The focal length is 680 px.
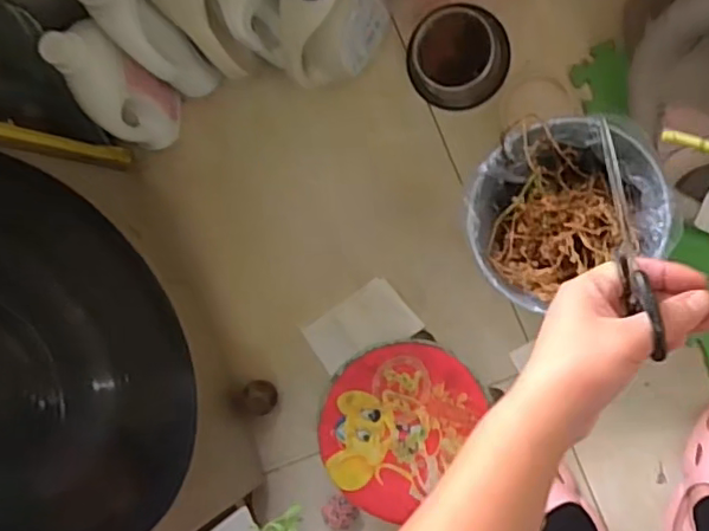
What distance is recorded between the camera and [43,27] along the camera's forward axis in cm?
110.8

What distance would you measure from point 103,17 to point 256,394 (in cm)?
63.0

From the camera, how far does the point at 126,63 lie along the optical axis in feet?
3.854

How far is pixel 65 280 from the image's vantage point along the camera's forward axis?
102.5cm

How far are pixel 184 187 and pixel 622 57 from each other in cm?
81.9

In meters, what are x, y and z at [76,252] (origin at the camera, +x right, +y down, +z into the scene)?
(-0.381, -0.016, 1.022)

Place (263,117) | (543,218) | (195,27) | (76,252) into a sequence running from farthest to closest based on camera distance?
(263,117) → (195,27) → (76,252) → (543,218)

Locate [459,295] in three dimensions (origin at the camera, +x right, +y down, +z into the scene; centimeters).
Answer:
(19.1, 5.3, 119.1)

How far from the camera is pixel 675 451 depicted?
1.049m

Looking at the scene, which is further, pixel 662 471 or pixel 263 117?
pixel 263 117

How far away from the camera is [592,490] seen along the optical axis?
1088 millimetres

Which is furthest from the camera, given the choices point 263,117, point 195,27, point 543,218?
point 263,117

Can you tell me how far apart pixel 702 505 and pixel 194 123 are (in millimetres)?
1084

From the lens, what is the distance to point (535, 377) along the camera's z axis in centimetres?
34.5

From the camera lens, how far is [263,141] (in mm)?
1315

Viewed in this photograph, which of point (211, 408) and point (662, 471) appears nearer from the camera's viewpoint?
point (662, 471)

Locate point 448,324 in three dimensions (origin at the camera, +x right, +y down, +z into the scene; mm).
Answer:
(169, 105, 1187)

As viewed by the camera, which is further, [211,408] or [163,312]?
[211,408]

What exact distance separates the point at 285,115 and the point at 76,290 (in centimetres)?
48.7

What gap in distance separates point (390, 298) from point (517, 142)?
1.287 ft

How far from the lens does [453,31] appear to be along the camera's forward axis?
110.8 centimetres

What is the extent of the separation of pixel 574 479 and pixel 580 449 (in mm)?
50

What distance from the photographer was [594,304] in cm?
36.1
